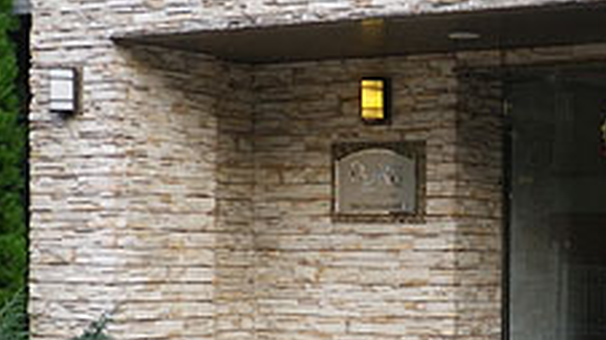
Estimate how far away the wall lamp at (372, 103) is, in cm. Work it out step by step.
Edge pixels: (374, 77), (374, 124)
Physical size ≈ 27.7 cm
Size in pixels = 124 - 77 = 47 px
Focal length ≈ 1750 px
Distance from the camera = focal length × physical size / size in pixels = 1750 × 27.7 / 47 = 1031.4 cm
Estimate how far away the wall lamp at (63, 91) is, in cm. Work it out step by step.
Edge pixels: (63, 67), (63, 115)
Physical size ≈ 27.2 cm
Size in pixels = 115 - 67 = 48 px
Distance from the camera = focal length × physical size / size in pixels = 1750 × 27.2 / 48 = 991.7 cm
